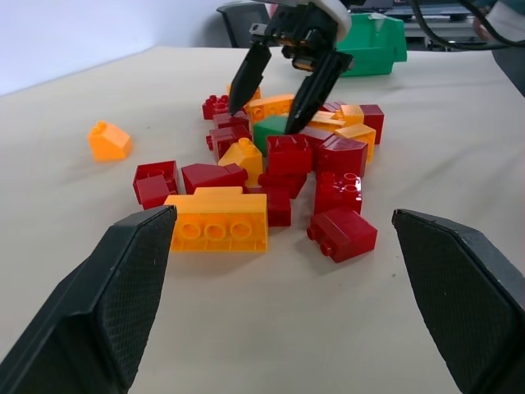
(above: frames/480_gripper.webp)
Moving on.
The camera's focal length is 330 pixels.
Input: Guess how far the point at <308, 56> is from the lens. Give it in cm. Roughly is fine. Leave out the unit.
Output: 28
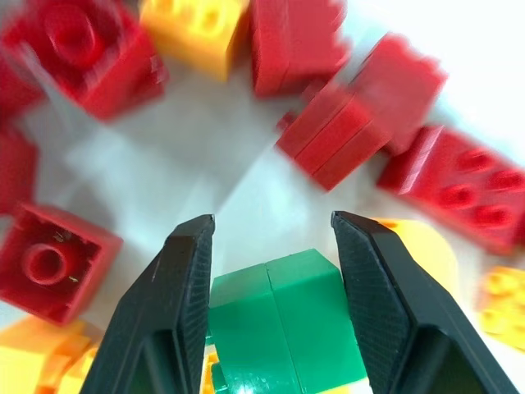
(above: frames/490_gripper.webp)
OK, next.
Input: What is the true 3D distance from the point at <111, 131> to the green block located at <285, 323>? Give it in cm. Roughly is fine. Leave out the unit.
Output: 9
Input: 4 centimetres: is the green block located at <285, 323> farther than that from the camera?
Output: Yes
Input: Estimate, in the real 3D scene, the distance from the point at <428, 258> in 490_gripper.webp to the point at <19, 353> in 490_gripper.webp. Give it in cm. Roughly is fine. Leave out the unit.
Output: 13
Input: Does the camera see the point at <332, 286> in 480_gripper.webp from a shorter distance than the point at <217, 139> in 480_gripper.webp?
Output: Yes
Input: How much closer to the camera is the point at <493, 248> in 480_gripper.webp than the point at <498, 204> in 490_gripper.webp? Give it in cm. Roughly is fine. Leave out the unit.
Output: 5
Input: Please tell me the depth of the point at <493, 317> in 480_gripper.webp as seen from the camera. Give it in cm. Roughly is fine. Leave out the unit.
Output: 6
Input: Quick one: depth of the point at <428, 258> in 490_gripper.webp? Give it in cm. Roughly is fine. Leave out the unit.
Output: 11
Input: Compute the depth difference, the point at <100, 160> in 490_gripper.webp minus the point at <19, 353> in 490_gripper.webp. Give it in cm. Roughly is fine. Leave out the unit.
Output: 3
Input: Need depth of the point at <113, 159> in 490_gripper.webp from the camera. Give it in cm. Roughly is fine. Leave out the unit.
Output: 12
